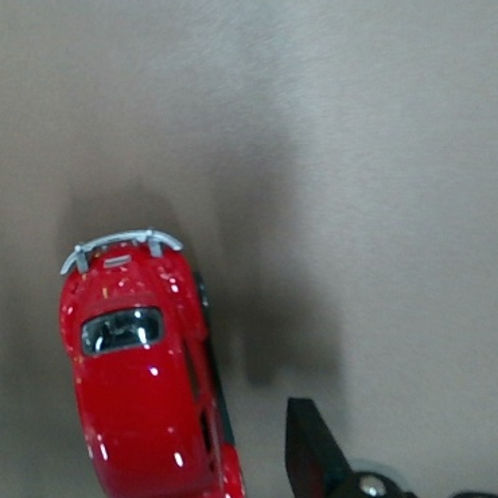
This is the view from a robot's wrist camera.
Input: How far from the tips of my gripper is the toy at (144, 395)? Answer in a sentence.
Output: From the end effector fingertips to the toy at (144, 395) it is 1.3 in.
